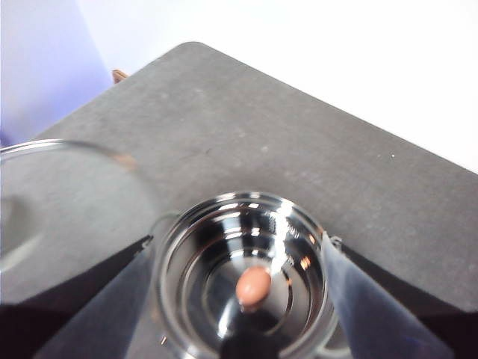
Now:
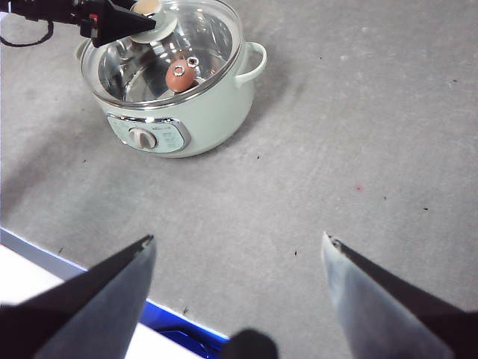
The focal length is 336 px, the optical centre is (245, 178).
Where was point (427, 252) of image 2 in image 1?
out of view
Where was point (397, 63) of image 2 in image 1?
out of view
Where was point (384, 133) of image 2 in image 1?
out of view
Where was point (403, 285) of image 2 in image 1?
on the gripper
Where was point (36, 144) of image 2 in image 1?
hidden
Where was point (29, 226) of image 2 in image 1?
out of view
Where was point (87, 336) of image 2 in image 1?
on the gripper
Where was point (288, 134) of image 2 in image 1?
out of view
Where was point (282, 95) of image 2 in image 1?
hidden
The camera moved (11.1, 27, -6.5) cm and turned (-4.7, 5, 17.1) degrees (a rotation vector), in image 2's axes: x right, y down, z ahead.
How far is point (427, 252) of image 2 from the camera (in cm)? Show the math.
Same point in image 1: out of view, so can't triangulate
Estimated depth ≈ 42.6 cm
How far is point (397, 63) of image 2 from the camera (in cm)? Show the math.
Same point in image 1: out of view, so can't triangulate
Estimated depth ≈ 58.1 cm
